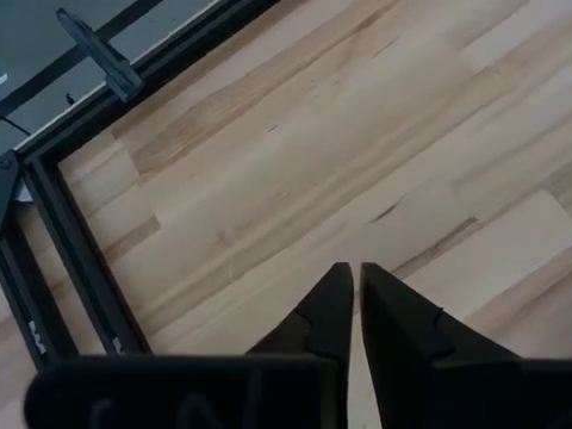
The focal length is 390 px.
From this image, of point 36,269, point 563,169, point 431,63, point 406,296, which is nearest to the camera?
point 406,296

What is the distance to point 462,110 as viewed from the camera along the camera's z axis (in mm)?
281

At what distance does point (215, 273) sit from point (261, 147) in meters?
0.107

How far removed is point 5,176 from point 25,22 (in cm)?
158.6

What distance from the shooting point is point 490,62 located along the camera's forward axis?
0.282 metres

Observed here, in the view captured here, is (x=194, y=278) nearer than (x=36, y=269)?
Yes

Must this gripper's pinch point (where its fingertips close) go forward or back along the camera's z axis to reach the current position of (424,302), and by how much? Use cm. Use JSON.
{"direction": "back", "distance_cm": 3.1}

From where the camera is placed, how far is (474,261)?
260 mm

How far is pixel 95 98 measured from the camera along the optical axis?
0.340 m

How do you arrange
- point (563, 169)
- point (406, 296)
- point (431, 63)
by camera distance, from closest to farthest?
point (406, 296) → point (563, 169) → point (431, 63)

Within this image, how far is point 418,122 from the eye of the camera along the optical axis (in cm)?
28.7

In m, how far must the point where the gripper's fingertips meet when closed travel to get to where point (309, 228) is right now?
0.186

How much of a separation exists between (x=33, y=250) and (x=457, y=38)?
393 millimetres

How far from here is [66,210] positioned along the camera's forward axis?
33.1cm

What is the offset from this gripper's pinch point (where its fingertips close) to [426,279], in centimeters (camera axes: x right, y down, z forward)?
(7.9, 2.6, 15.8)

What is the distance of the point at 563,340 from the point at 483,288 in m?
0.059

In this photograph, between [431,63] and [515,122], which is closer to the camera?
[515,122]

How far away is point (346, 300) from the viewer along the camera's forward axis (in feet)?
0.263

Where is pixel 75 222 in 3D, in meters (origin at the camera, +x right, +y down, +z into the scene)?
(-0.172, 0.007, 0.333)

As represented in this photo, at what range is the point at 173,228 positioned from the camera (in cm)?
32.1

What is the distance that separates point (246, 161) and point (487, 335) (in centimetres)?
22.1

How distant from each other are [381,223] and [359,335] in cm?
8.3

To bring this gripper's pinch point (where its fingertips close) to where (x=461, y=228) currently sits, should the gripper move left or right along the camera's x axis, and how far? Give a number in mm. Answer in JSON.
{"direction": "right", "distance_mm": 105}

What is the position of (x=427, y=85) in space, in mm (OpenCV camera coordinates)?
(110, -101, 291)

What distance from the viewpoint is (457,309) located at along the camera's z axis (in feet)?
0.845

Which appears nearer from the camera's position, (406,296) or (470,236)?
(406,296)

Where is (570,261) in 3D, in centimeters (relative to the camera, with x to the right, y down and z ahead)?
(19.4, 3.2, 24.4)
